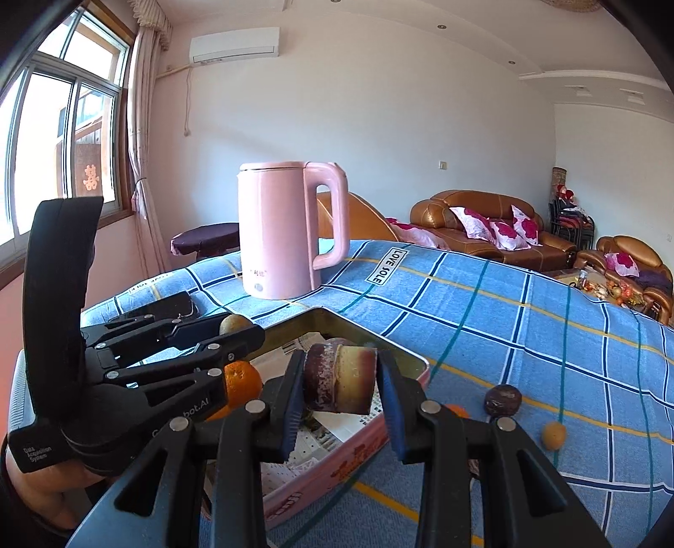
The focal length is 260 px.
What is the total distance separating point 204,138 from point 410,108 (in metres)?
1.98

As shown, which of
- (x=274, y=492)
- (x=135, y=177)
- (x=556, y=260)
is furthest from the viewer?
(x=556, y=260)

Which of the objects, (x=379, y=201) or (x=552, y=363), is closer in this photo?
(x=552, y=363)

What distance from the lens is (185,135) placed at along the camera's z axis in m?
1.65

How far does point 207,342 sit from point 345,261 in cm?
37.7

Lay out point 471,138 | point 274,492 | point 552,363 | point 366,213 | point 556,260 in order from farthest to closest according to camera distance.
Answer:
point 471,138 > point 556,260 > point 366,213 > point 552,363 > point 274,492

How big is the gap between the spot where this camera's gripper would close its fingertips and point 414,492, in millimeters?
118

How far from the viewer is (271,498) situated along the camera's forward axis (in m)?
0.10

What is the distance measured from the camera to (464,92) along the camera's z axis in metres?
2.07

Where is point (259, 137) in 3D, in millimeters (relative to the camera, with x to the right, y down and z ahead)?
(-694, -1321, 1876)

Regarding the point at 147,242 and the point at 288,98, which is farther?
the point at 288,98

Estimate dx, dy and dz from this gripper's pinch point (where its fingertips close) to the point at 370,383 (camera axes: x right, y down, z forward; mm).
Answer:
(12, 2, -26)

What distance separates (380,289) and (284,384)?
1.065 feet

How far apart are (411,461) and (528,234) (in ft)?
10.11

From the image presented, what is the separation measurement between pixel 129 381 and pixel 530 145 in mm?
4304

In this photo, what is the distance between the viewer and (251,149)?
1.90 m

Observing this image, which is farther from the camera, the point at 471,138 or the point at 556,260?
the point at 471,138

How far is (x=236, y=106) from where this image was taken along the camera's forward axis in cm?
168.5

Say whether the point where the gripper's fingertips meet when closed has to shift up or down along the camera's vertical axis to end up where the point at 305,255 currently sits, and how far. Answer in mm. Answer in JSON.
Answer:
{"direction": "up", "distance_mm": 92}

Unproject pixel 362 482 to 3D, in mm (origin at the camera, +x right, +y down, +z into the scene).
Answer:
(16, 138, 148)

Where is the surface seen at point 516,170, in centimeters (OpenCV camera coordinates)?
(238.8, -161.3, 261.9)

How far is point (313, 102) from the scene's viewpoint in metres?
1.86

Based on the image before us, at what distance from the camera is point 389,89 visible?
194.2cm

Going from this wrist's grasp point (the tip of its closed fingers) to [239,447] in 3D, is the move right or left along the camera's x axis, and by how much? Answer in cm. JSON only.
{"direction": "left", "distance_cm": 2.8}

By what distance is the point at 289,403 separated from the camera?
82mm

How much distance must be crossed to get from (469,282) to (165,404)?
39.8 cm

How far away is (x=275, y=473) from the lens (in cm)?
15.2
